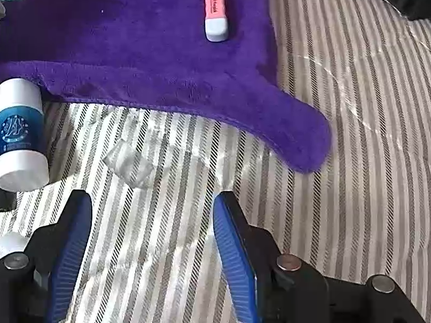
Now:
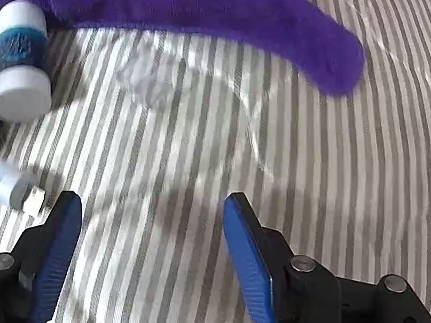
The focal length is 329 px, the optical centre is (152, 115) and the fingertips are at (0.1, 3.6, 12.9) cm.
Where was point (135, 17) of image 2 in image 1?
[121, 98]
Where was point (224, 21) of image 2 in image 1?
[200, 105]
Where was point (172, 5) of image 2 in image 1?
[153, 92]
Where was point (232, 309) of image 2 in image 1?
out of view
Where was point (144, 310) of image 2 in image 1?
out of view
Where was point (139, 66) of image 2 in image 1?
[126, 144]
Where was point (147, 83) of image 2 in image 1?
[133, 161]
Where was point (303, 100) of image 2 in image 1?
[272, 177]
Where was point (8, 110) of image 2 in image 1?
[11, 185]
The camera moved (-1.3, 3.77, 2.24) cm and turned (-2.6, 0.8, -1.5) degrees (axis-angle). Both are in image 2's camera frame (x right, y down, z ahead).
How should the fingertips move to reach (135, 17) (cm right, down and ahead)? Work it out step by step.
Same point in image 1: (121, 98)
Lens distortion: small
Without the rotation = (121, 98) rotated by (2.6, -0.8, 1.5) degrees = (117, 82)
Shift in y = 82 - 17 = 65 px
Pixels from centre = 82 - 115 = -33 px
Depth = (focal length * move down - pixels from centre * move ahead) / shift = (329 * 3.77 - (-33) * 2.24) / 65 = (1240.33 - (-73.92)) / 65 = 1314.25 / 65 = 20.2 cm
Right of the camera ≈ -1.1 cm
Down from the camera ≈ -6.3 cm
Offset = (right, down, depth) - fingertips = (-1.1, -6.3, 20.2) - (0.1, 3.6, 12.9) = (-1.2, -9.9, 7.3) cm
Between the fingers? no
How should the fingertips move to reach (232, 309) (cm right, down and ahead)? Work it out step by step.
Same point in image 1: out of view, so can't triangulate
Depth ≈ 12.2 cm
Right of the camera ≈ 3.5 cm
Down from the camera ≈ 8.4 cm
Offset = (right, down, depth) - fingertips = (3.5, 8.4, 12.2) - (0.1, 3.6, 12.9) = (3.4, 4.8, -0.7) cm
Between the fingers? no
